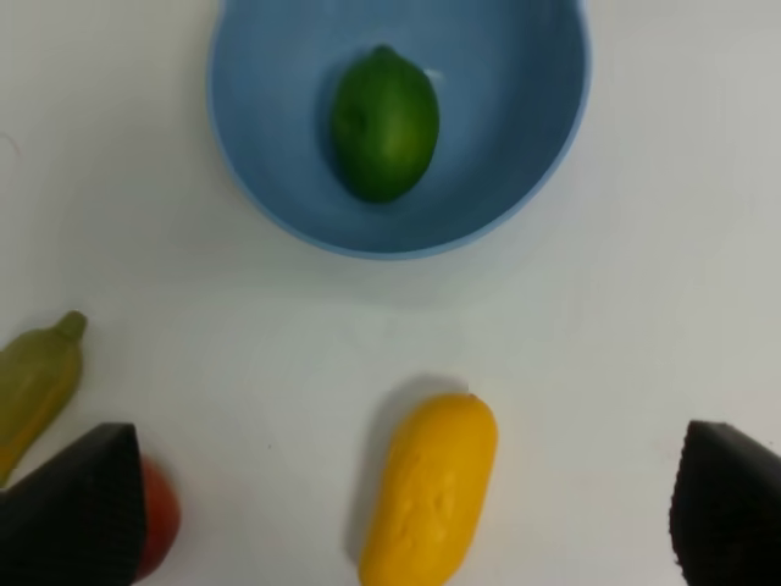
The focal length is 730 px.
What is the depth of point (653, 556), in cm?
39.9
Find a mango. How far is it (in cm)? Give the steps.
Pixel: (431, 488)
Edges: (381, 480), (482, 508)
Size in pixels = sqrt((482 - 381)^2 + (508 - 480)^2) = 105 px
True size: about 5.4 cm
Distance = focal length * true size / size in pixels = 730 * 5.4 / 105 = 37.5 cm
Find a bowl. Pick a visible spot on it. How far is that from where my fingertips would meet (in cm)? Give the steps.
Where the fingertips would meet: at (416, 486), depth: about 12.0 cm
Bowl: at (537, 159), depth: about 35.9 cm
Forward = object depth - fingertip depth = 35.9 - 12.0 = 23.9 cm
Right of the fingertips: about 6.8 cm
Down from the fingertips: about -9.8 cm
Total distance = sqrt(forward^2 + right^2 + down^2) = sqrt(23.9^2 + 6.8^2 + (-9.8)^2) = 26.7 cm
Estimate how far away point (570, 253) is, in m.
0.428
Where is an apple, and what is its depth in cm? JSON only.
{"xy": [159, 519], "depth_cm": 39.6}
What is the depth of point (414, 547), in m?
0.370
